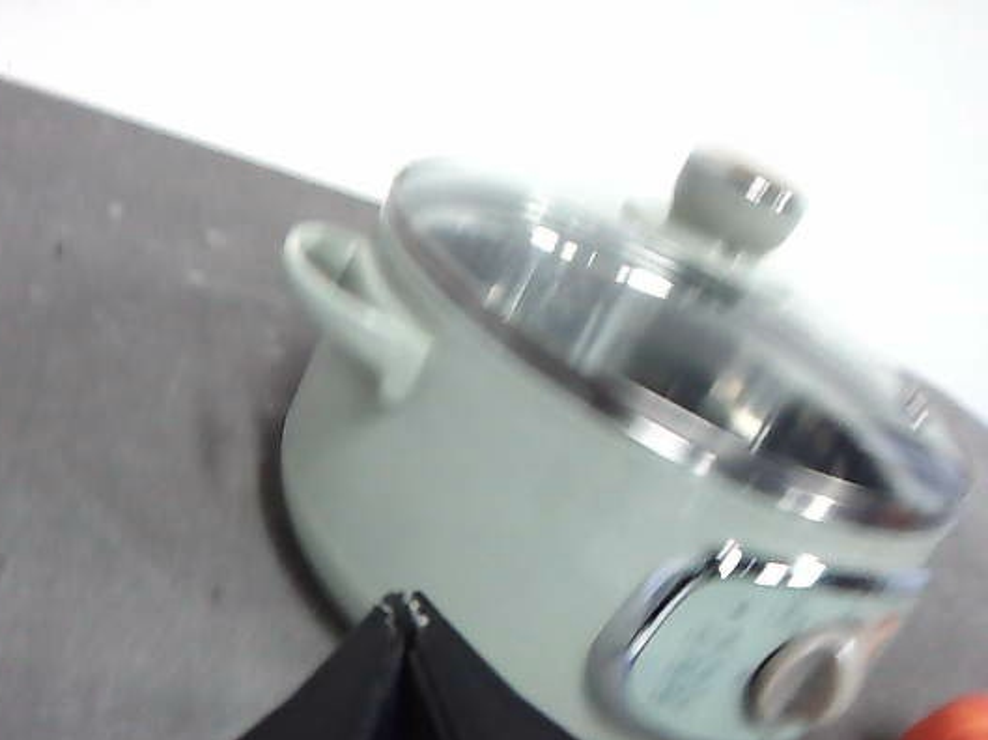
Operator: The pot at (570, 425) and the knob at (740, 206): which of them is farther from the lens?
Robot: knob
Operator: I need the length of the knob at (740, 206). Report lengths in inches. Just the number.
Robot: 1.7
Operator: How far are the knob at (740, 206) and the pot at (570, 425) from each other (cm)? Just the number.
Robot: 11.8
